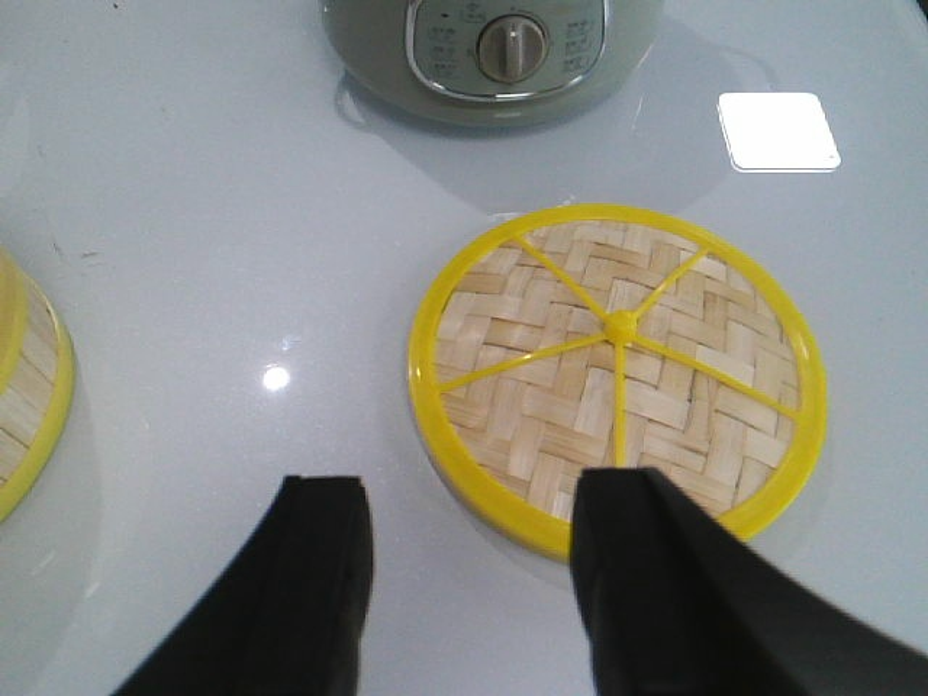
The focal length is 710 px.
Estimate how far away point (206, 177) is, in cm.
48.6
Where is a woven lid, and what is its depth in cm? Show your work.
Pixel: (590, 334)
Opposite edges: (413, 399), (816, 354)
Apparent span = √((816 - 413)² + (399 - 354)²) = 406 px
True span ≈ 21.8 cm
Depth = focal length × true span / apparent span = 710 × 21.8 / 406 = 38.1 cm
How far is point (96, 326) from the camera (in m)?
0.421
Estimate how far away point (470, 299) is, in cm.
40.2
